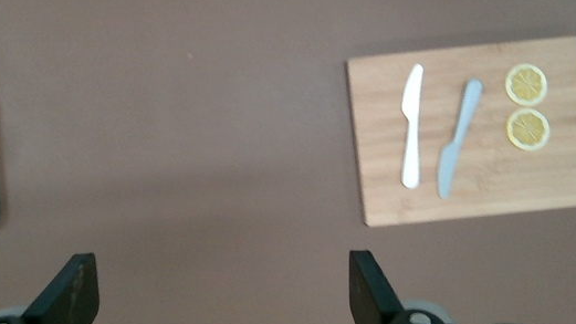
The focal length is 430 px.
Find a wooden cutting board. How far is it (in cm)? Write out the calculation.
Position in the image: (500, 178)
Edge pixels: (465, 47), (482, 215)
Span in the image = √((482 - 465)² + (215 - 47)²) = 169 px
Physical span ≈ 23.8 cm
Distance = focal length · physical span / span in the image = 430 · 23.8 / 169 = 60.6 cm
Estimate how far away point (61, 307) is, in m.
0.121
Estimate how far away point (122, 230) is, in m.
0.620
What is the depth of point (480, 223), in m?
0.605
